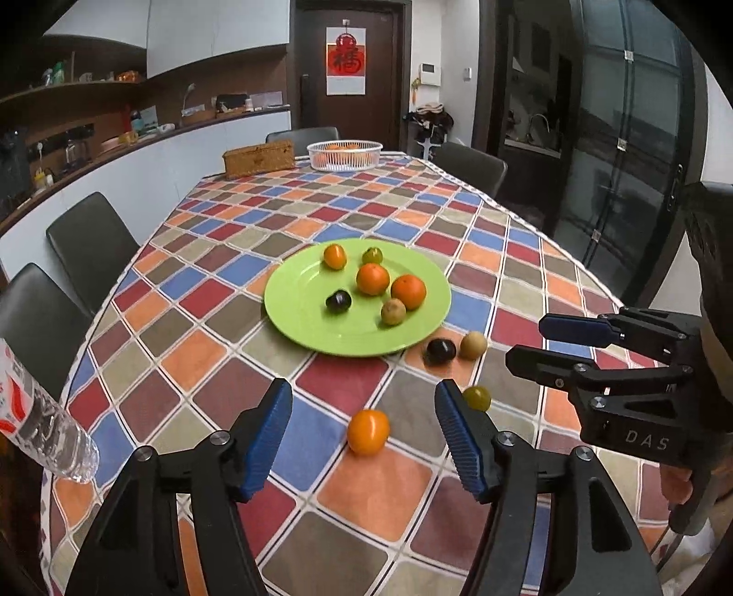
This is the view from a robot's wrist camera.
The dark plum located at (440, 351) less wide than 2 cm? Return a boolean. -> False
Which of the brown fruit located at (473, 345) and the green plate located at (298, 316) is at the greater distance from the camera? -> The green plate.
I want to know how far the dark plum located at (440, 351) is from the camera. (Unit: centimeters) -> 25.8 cm.
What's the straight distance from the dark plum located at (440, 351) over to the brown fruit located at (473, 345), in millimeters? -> 34 mm.
